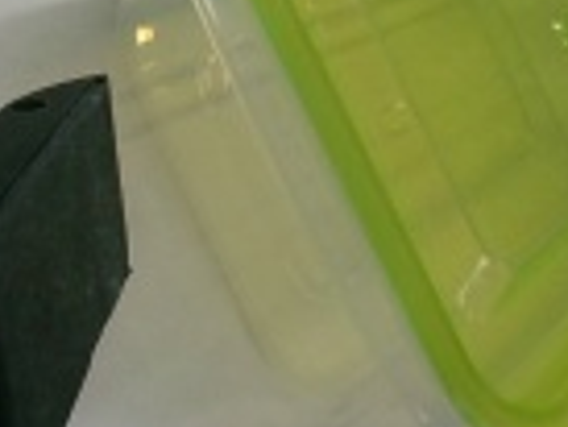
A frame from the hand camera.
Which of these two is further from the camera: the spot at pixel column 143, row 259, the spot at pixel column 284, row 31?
The spot at pixel column 143, row 259.
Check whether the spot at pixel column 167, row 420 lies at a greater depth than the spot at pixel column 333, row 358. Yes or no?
No.
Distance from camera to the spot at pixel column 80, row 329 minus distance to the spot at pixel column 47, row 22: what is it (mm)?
-59 mm.
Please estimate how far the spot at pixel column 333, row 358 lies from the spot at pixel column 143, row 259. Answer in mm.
44 mm.
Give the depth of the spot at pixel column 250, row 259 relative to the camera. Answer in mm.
168 mm.
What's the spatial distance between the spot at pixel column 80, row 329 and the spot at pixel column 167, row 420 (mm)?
56 mm.
